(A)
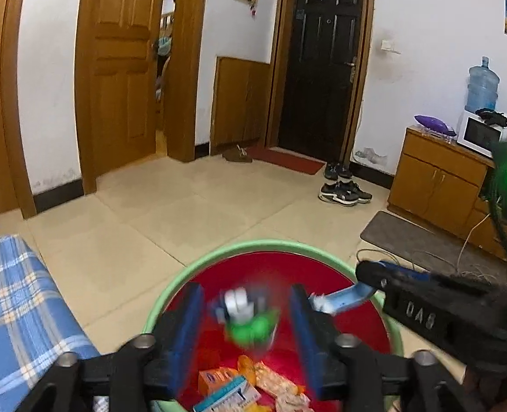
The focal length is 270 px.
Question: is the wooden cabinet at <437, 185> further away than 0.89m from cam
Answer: yes

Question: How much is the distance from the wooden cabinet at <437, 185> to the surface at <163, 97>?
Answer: 2.20m

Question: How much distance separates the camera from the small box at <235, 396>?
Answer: 0.30m

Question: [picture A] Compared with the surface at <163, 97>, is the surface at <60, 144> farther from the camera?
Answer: no

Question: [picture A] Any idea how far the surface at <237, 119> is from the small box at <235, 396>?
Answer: 2.40m

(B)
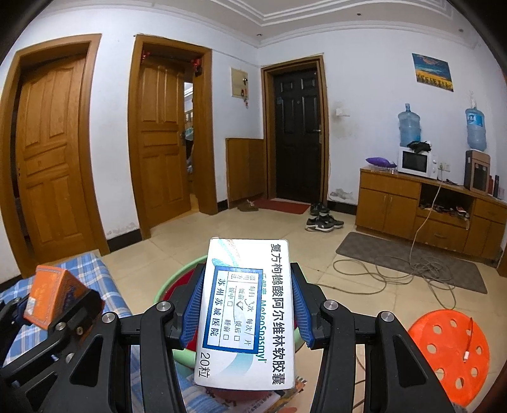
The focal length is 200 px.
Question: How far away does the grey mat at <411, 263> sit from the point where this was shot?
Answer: 1.05m

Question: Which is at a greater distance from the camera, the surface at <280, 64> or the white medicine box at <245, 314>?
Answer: the surface at <280, 64>

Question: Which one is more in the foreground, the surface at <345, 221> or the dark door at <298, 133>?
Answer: the surface at <345, 221>

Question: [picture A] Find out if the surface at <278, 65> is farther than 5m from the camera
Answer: no

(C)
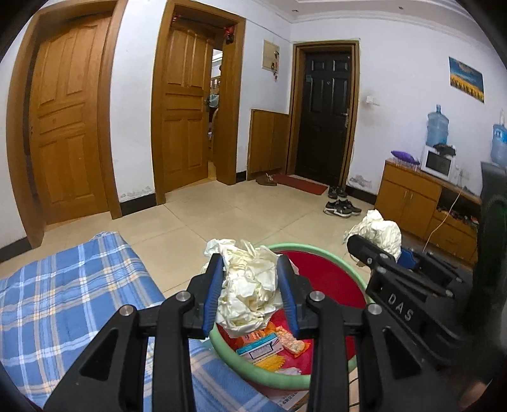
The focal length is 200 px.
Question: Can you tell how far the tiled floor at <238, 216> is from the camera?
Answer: 1.59m

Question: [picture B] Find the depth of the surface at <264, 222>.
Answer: 2.05m

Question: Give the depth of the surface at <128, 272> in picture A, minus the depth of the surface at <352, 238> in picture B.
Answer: -0.55m

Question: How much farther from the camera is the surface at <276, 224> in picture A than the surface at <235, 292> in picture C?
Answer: 1.34m

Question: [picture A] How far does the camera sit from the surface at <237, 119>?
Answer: 2.45m

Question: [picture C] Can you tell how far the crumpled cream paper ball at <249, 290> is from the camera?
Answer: 0.10m

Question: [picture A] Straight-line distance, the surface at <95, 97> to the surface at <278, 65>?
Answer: 1.77m

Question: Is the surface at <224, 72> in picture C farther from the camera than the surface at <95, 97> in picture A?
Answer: yes

